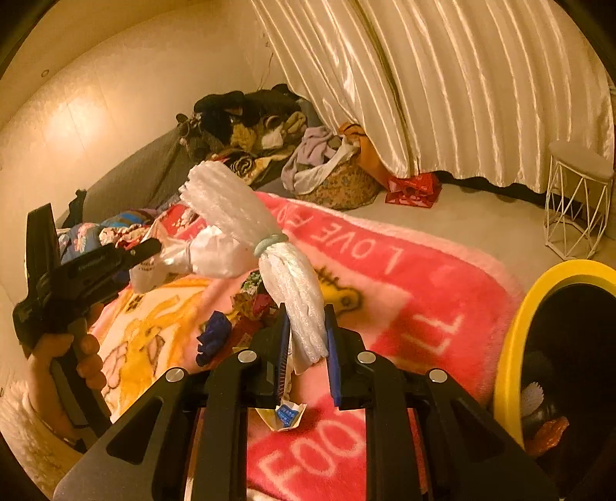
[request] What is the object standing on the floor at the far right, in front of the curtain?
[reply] It is a small stool with a round top and a wire frame base.
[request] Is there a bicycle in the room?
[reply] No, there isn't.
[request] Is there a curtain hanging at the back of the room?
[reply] Yes, there is.
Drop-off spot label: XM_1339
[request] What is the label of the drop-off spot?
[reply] XM_1339
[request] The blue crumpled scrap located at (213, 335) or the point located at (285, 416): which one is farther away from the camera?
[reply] The blue crumpled scrap
